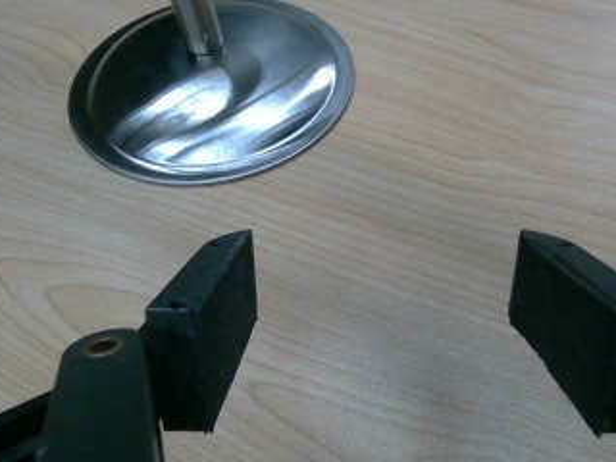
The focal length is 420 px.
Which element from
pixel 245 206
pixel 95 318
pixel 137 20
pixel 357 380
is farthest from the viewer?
pixel 137 20

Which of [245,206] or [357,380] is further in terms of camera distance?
[245,206]

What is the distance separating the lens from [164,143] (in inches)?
7.82

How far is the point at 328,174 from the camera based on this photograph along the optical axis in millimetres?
187

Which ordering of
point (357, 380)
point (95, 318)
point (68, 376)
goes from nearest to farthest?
1. point (68, 376)
2. point (357, 380)
3. point (95, 318)

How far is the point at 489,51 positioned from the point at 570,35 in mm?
52

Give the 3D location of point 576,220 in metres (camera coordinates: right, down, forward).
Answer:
(0.111, -0.004, 0.163)

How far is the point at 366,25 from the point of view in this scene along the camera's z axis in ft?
0.80

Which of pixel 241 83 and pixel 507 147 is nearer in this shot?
pixel 507 147

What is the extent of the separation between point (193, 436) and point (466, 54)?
0.22 metres

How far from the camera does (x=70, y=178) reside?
0.20 metres

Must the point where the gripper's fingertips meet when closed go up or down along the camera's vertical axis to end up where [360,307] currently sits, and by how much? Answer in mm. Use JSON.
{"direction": "down", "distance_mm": 21}

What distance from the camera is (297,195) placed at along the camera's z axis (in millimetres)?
182

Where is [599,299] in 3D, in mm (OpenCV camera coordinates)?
(49, 11, 65)

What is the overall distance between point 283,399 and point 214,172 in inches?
3.99

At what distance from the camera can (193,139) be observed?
19.8 cm

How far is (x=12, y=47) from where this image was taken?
255 millimetres

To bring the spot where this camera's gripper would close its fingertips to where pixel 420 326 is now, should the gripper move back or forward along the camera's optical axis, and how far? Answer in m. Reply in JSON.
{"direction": "forward", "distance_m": 0.036}

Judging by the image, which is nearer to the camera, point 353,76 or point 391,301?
point 391,301

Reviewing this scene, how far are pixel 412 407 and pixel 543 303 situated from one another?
6.8 cm

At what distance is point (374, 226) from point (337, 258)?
2.1 centimetres

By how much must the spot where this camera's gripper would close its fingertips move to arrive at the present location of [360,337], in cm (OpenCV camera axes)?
(-0.1, 3.1, 3.5)

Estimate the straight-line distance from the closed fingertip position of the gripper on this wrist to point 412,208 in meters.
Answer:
0.07

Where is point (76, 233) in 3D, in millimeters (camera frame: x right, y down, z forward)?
(-95, 1, 181)

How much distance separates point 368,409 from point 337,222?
7.3cm

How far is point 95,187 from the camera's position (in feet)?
0.64

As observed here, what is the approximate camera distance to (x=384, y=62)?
0.737 feet
